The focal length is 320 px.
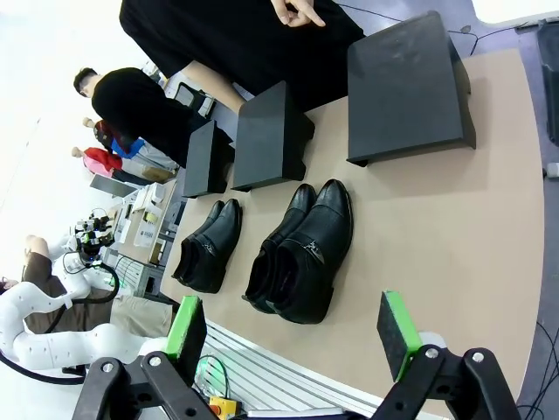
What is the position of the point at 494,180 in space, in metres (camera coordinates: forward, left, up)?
(0.375, -0.305, 0.051)

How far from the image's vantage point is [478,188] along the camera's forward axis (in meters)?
0.395

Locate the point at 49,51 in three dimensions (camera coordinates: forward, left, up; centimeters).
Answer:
(349.5, 362.4, 259.1)

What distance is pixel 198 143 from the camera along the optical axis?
1089mm

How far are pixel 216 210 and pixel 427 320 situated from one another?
0.691 metres

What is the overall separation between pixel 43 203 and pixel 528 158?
5.750m

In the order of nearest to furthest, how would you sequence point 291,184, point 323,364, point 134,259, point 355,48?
point 323,364 < point 355,48 < point 291,184 < point 134,259

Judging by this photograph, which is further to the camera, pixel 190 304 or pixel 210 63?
pixel 210 63

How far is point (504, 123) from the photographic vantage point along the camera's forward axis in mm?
384

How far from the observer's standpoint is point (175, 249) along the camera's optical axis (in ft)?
3.912

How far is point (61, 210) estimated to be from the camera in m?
4.411

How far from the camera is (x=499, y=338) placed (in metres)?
0.301

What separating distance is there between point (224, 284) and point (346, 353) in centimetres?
44.0

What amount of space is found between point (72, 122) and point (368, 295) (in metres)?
5.673

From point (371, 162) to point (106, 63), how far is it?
5.001 meters

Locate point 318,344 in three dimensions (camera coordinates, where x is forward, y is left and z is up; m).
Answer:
(0.517, -0.066, -0.222)

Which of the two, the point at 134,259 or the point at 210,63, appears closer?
the point at 210,63

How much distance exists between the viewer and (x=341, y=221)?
548 millimetres

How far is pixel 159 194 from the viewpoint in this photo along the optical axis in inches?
89.59

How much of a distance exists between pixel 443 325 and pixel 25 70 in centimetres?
585.5

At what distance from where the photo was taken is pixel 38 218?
4124 millimetres

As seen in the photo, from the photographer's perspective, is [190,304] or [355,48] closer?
[190,304]

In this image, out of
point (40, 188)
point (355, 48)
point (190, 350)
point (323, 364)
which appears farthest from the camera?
point (40, 188)
